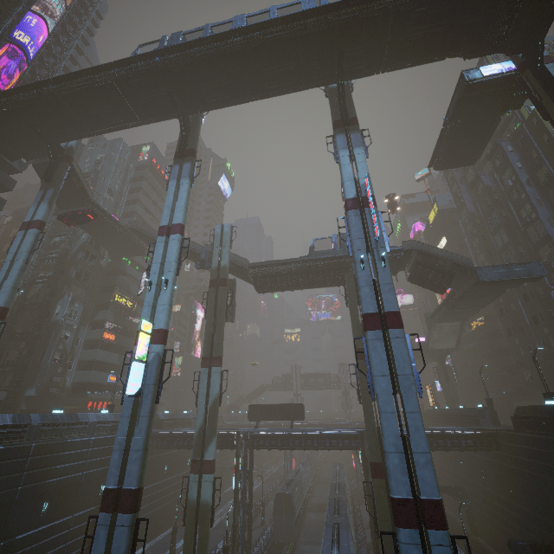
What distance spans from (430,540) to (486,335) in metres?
48.3

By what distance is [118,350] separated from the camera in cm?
4484

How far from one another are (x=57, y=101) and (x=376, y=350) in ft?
118

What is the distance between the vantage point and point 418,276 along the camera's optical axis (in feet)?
102

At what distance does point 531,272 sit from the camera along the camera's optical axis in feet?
90.2

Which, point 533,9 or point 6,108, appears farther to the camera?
point 6,108

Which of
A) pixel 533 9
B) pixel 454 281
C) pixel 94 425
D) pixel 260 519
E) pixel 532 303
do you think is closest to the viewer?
pixel 533 9

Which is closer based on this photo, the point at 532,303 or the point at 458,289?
the point at 458,289

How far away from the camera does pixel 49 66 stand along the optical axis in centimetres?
3706

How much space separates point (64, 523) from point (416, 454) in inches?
1175

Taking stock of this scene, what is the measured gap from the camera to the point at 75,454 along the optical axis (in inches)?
1001

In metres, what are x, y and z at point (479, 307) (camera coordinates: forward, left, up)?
(37.31, -27.34, -4.14)

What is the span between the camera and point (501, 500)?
2788 centimetres

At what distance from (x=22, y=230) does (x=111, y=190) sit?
943 inches

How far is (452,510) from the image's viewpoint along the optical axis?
138 ft

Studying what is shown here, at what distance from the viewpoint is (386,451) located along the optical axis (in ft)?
45.3

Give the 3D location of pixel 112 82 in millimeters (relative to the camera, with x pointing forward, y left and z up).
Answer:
(25359, 15097, 17791)

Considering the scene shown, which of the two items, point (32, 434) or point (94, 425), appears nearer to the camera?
point (32, 434)

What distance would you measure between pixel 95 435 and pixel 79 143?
32579 millimetres

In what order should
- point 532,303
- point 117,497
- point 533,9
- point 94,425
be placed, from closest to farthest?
point 117,497 → point 533,9 → point 94,425 → point 532,303

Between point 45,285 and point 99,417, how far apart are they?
22.7 metres

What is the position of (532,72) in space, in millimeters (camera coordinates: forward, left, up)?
(22422, -20705, 16571)

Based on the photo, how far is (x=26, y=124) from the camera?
28.8 m
